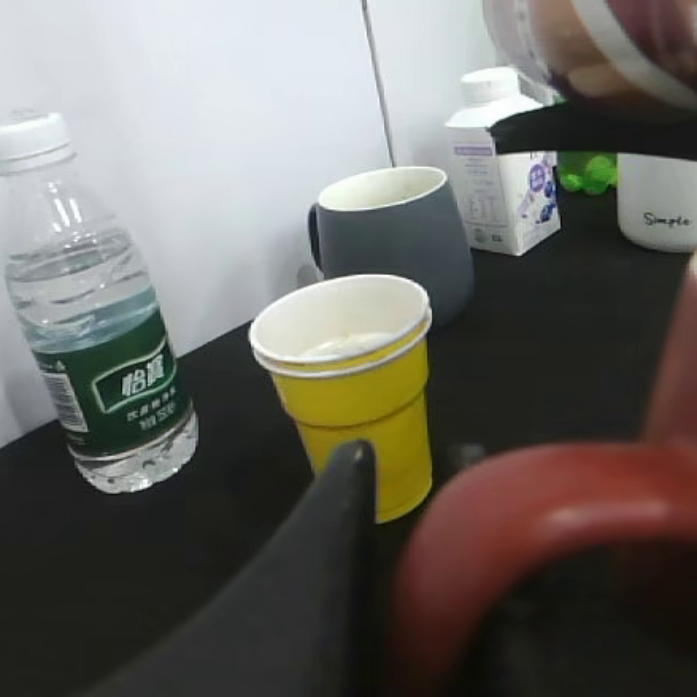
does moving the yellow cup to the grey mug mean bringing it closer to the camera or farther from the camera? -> farther
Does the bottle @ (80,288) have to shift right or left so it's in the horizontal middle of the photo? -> right
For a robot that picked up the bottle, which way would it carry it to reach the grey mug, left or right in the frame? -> right
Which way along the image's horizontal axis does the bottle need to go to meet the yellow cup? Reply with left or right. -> right
